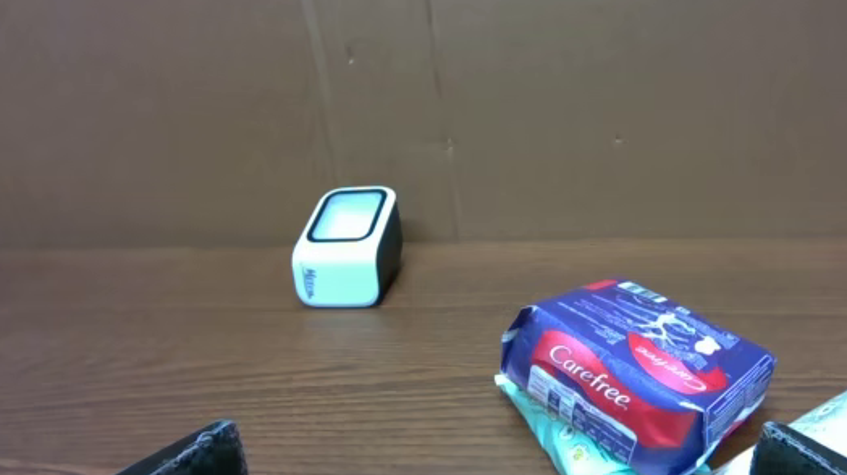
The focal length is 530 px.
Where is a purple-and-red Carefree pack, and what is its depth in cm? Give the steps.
Pixel: (648, 375)
Opposite edges: (549, 300), (728, 431)
Apparent size = √((728 − 549)² + (431 − 300)²) = 222 px
True size ≈ 12.0 cm
Depth = focal length × true size / apparent size = 530 × 12.0 / 222 = 28.6 cm
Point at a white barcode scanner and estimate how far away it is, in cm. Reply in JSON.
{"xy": [346, 254], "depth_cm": 51.0}
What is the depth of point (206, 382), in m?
0.44
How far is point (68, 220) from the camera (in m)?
0.78
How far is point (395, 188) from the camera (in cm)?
65.3
